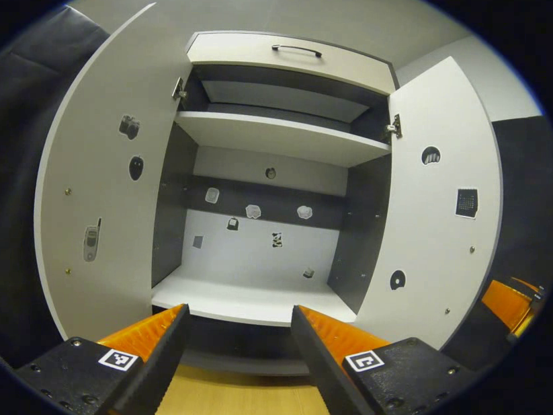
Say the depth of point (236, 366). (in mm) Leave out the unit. 365
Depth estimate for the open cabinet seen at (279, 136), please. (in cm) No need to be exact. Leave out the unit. 48
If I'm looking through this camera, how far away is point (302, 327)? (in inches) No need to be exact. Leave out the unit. 5
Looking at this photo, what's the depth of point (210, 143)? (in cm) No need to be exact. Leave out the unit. 59
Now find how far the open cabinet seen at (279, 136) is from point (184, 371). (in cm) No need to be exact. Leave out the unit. 74
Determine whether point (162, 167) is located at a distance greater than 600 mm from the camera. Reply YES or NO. NO
